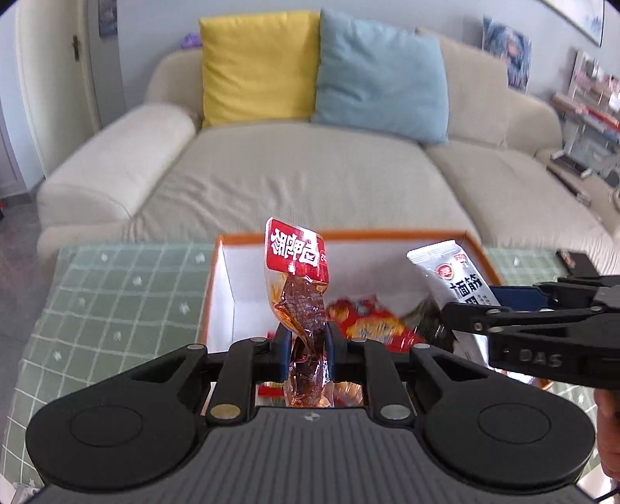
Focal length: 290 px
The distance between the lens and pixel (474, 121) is 85.5 cm.
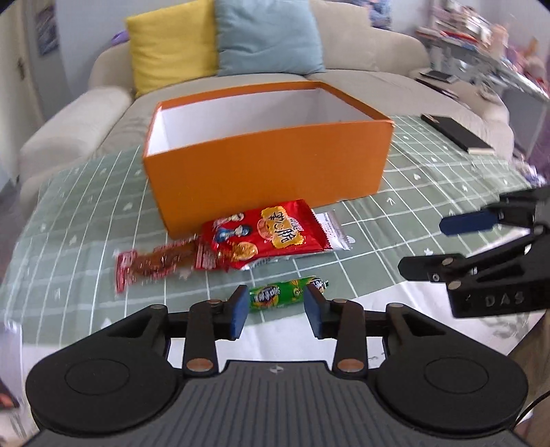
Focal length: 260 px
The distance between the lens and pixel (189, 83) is 86.1 cm.
